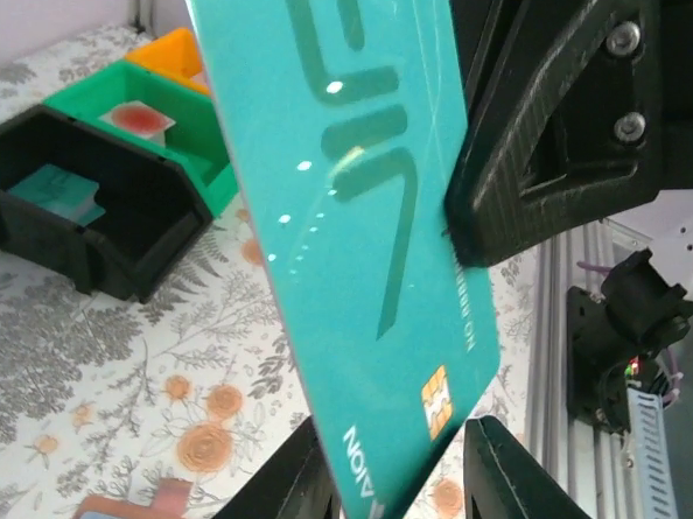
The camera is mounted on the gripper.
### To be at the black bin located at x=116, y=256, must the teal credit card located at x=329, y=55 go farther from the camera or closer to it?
farther

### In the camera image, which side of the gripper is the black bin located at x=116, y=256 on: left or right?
left

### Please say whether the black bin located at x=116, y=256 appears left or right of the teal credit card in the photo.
left

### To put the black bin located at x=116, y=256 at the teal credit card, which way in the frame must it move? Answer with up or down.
up

